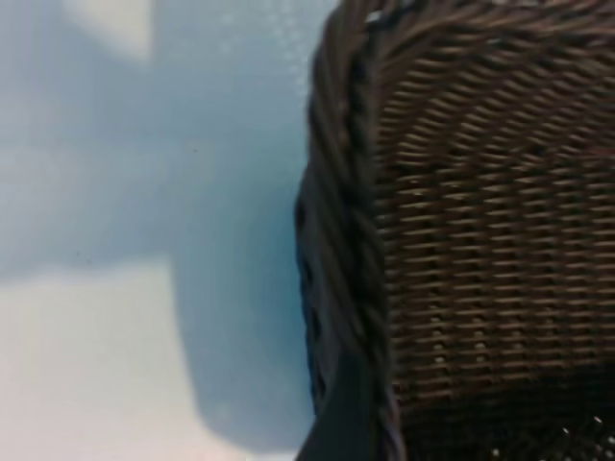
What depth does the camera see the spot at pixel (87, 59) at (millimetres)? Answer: Its depth is about 177 millimetres.
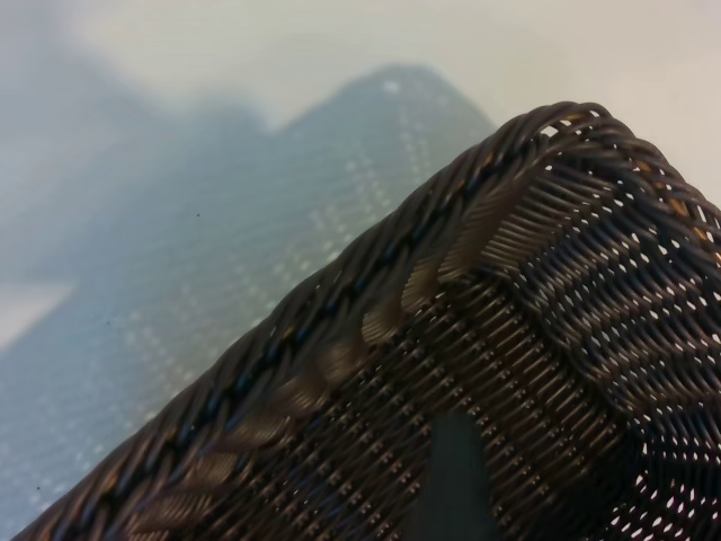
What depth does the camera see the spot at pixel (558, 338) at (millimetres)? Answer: Its depth is about 270 millimetres.
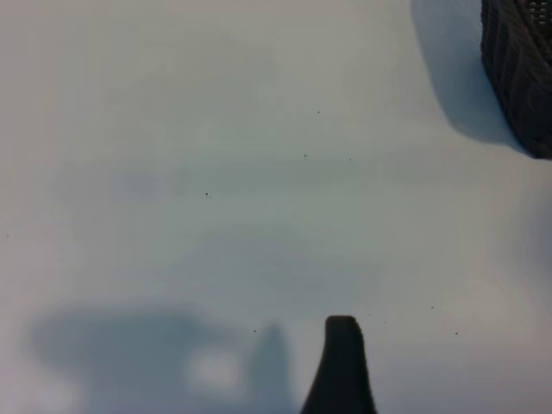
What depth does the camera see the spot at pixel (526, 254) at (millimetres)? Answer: Its depth is about 233 millimetres.
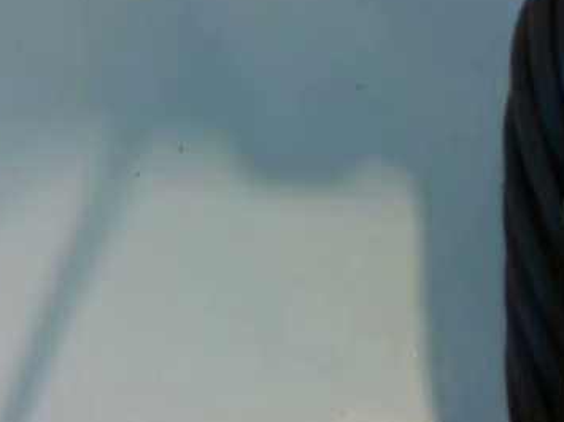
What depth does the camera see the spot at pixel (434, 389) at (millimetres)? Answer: Its depth is about 222 millimetres.
